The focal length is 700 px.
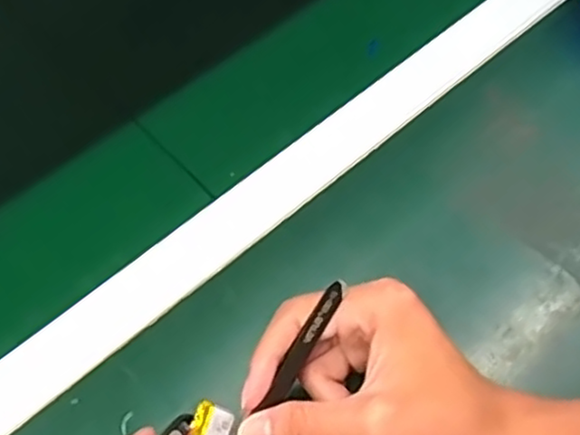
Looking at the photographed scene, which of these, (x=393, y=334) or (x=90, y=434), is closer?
(x=393, y=334)

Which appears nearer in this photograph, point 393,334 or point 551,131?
point 393,334

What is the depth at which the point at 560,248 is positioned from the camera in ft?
1.484

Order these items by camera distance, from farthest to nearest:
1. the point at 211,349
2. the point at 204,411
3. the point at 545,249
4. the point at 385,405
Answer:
1. the point at 545,249
2. the point at 211,349
3. the point at 204,411
4. the point at 385,405

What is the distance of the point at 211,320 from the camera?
0.413 metres

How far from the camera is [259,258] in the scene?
0.440 meters

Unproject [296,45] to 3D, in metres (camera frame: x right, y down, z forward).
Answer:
(0.005, -0.148, 0.600)

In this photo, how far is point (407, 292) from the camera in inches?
12.87

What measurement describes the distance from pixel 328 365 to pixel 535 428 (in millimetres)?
98

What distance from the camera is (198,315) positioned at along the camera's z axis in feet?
1.360

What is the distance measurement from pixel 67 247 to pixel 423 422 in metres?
0.293

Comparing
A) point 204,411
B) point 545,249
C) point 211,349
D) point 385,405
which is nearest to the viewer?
point 385,405

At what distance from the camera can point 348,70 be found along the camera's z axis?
2.003ft

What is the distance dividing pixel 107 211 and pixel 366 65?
0.260 meters

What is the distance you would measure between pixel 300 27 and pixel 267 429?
38.2cm

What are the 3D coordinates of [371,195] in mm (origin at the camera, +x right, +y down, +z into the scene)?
(53, -14, 464)

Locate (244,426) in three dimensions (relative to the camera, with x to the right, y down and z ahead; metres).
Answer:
(-0.022, 0.098, 0.327)

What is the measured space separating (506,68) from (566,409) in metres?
0.263

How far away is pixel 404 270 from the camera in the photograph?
442mm

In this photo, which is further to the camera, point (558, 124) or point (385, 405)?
point (558, 124)

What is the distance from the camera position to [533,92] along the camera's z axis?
0.505m

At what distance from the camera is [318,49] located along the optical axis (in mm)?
603

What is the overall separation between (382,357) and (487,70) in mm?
267
